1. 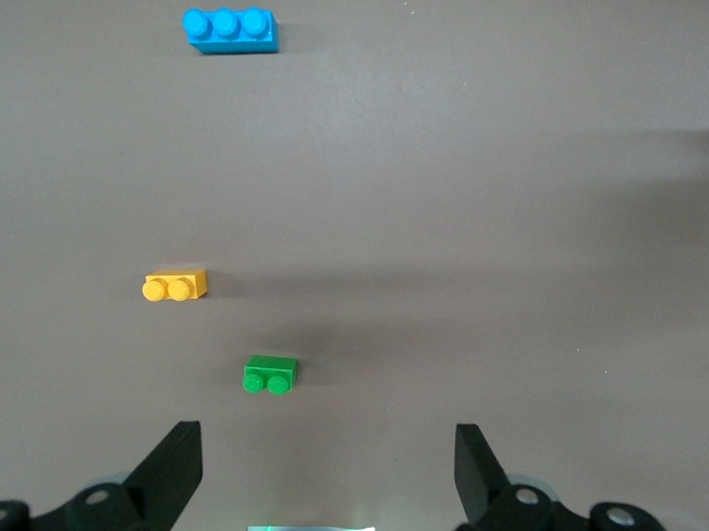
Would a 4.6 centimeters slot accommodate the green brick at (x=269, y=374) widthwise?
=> No
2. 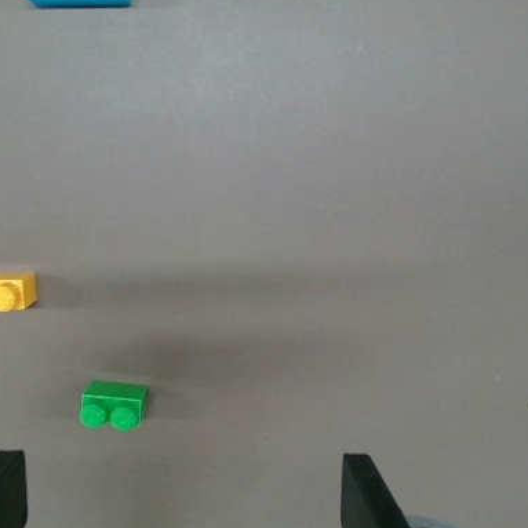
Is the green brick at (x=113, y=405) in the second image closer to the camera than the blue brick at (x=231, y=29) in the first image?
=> No
